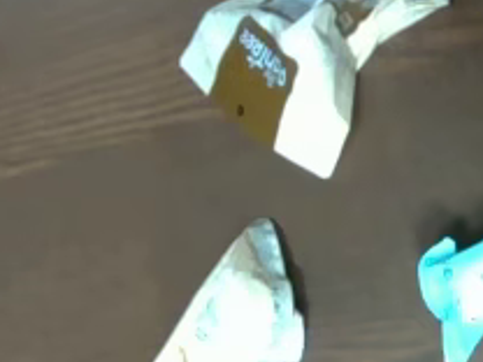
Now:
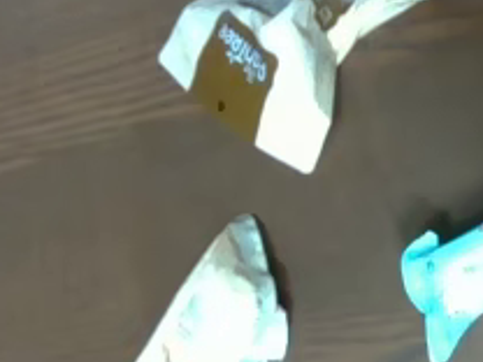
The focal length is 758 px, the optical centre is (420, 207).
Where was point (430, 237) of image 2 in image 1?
[448, 244]
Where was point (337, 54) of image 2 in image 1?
[357, 60]
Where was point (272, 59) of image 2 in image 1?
[292, 64]
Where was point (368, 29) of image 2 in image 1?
[387, 35]
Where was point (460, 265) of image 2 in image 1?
[478, 272]
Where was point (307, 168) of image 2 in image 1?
[325, 173]
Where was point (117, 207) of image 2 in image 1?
[136, 210]
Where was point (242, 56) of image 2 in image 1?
[262, 61]
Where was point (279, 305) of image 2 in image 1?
[296, 309]
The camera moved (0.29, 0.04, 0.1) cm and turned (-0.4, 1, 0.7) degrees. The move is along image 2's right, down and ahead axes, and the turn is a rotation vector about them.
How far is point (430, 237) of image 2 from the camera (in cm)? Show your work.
Same point in image 1: (448, 244)
Lens distortion: small
Corrected for the turn = (448, 244) rotated by (0.4, -1, -0.7) degrees = (435, 238)
Parallax in x = 435 − 430 = 5 px, too small to triangulate
Depth ≈ 43.1 cm
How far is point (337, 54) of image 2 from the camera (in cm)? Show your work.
Same point in image 1: (357, 60)
Lens distortion: small
Corrected for the turn = (357, 60) rotated by (0.4, -1, -0.7) degrees = (342, 55)
Parallax in x = 342 − 337 = 5 px, too small to triangulate
Depth ≈ 50.0 cm
